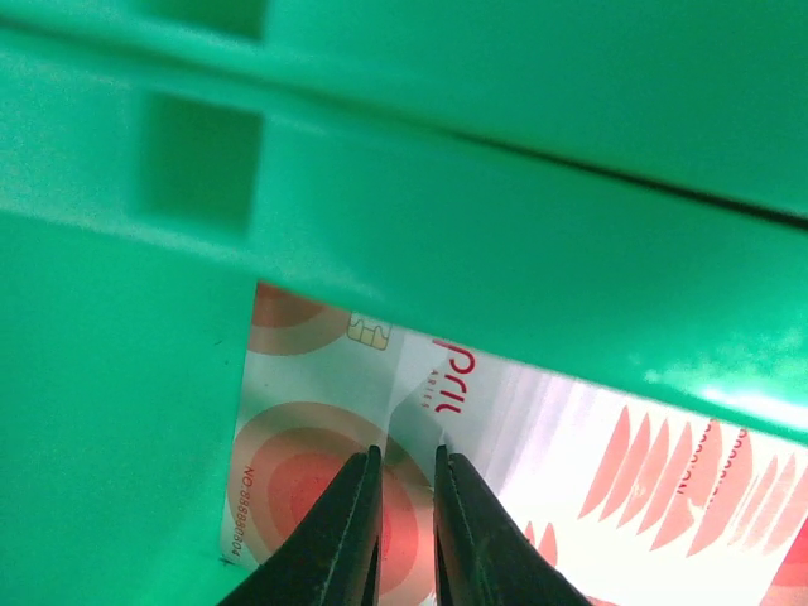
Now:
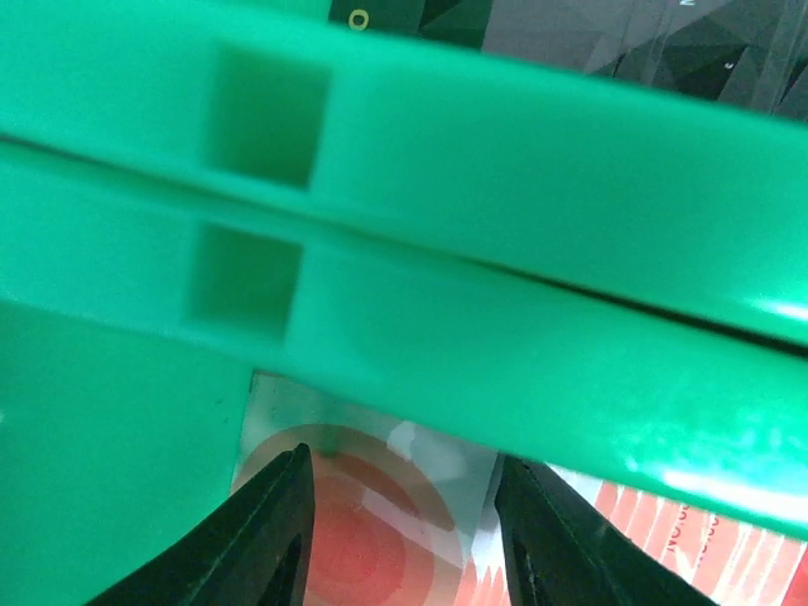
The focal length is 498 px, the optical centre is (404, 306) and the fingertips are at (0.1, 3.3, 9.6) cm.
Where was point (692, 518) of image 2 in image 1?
[703, 460]
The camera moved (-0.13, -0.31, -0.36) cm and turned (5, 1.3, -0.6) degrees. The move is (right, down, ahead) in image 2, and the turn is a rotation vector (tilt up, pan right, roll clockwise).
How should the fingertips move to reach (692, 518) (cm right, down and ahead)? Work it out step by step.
Same point in image 1: (703, 460)
Lens distortion: small
Corrected for the turn = (703, 460) rotated by (-5, -1.3, 0.6) degrees = (695, 510)
Parallax in y = 510 − 518 = -8 px, too small to triangulate
Depth ≈ 9.4 cm
Right of the camera = (x − centre x) × depth / focal length = (692 − 404) × 9.4 / 498 = 5.4 cm
Down from the camera = (y − centre y) × depth / focal length = (518 − 306) × 9.4 / 498 = 4.0 cm
From the fingertips = (right, down, depth) − fingertips = (5.4, 4.0, 9.4) − (0.1, 3.3, 9.6) = (5.3, 0.7, -0.2) cm
Between the fingers? no
